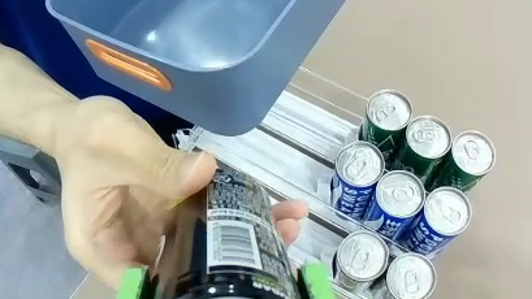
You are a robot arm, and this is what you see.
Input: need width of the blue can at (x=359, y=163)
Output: 4.5 cm
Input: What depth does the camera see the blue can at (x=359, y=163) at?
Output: 48.0 cm
